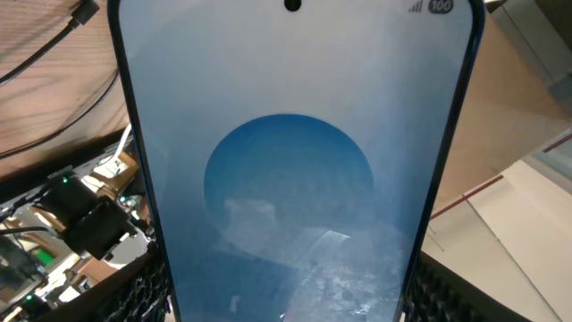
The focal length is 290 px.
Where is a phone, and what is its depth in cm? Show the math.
Location: (295, 95)
Edge pixels: (140, 161), (444, 161)
Apparent size = 444 - 140 = 304 px
Physical size ≈ 7.8 cm
Depth = focal length * physical size / apparent size = 290 * 7.8 / 304 = 7.4 cm
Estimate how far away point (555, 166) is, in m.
2.119
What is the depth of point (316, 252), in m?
0.086
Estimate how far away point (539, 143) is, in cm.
79.9
